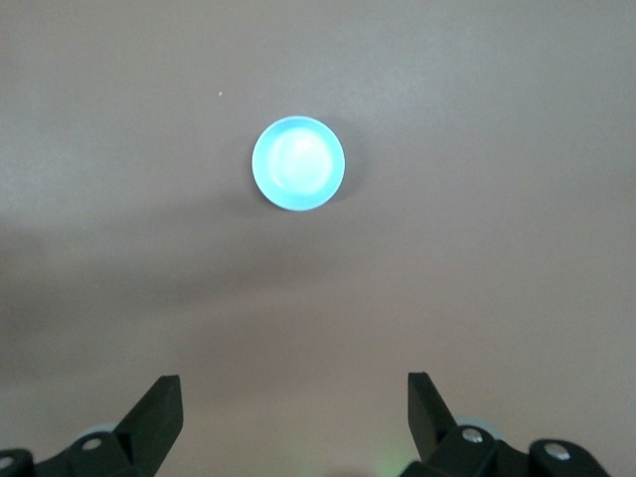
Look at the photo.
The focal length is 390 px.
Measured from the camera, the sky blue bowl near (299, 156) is 53 cm away.
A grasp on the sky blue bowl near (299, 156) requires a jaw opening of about 12 cm.
